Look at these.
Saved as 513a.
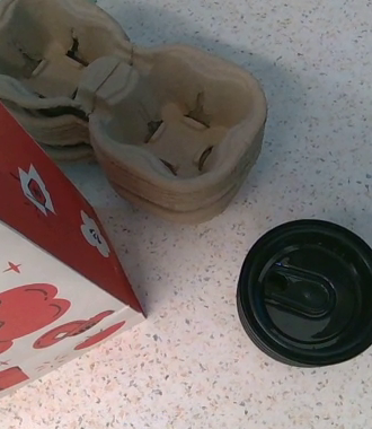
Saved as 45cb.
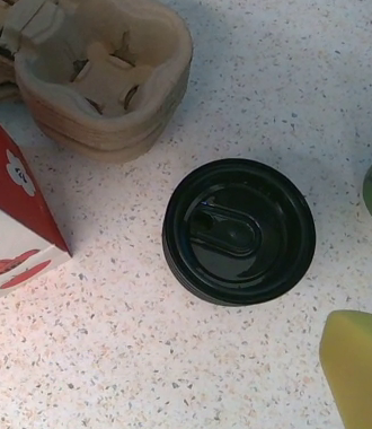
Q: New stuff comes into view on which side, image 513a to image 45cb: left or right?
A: Right
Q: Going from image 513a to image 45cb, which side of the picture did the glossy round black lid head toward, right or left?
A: Left
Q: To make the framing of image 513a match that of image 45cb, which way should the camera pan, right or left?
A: Right
